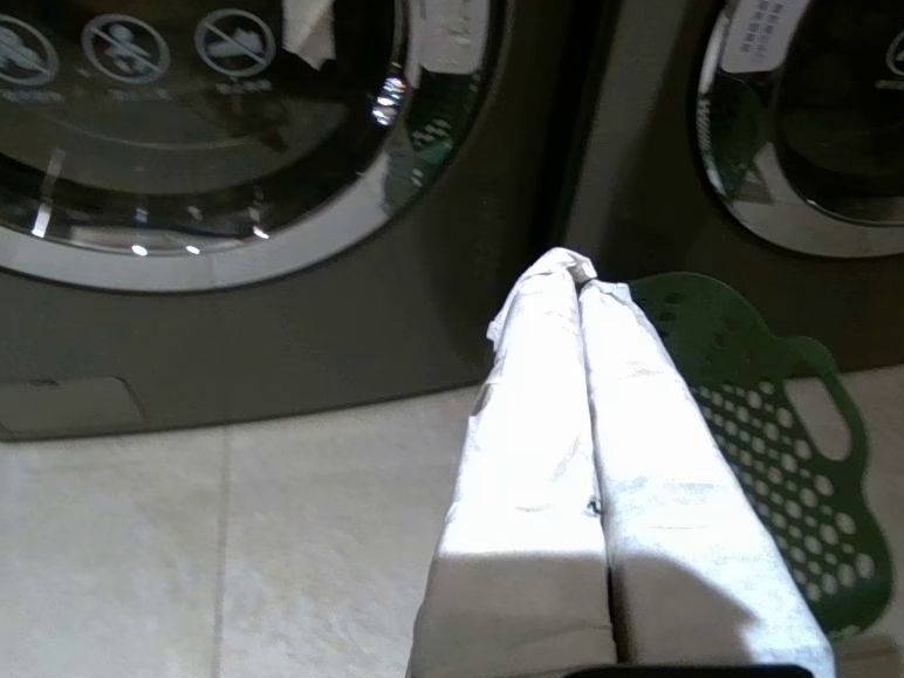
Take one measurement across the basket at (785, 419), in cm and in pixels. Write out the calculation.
Physical size: about 35.4 cm
Edges: (702, 274), (889, 601)
Apparent size = sqrt((889 - 702)^2 + (601 - 274)^2) = 377 px
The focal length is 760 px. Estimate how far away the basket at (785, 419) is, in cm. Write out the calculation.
Depth = focal length * physical size / apparent size = 760 * 35.4 / 377 = 71.4 cm
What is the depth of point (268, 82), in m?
0.583
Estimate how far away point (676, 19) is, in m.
0.593
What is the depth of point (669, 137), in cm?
69.7
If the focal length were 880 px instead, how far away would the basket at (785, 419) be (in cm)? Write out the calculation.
Depth = focal length * physical size / apparent size = 880 * 35.4 / 377 = 82.6 cm
